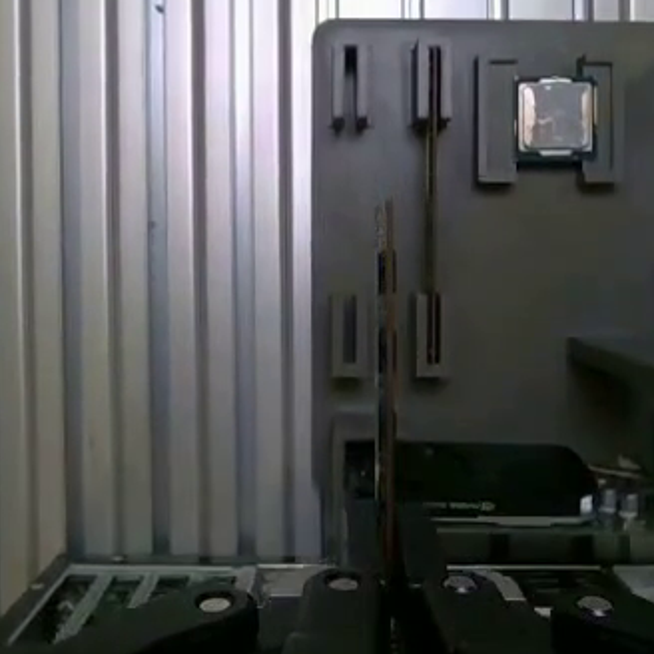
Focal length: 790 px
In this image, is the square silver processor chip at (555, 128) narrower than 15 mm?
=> no
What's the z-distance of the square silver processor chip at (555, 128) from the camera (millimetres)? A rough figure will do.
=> 342
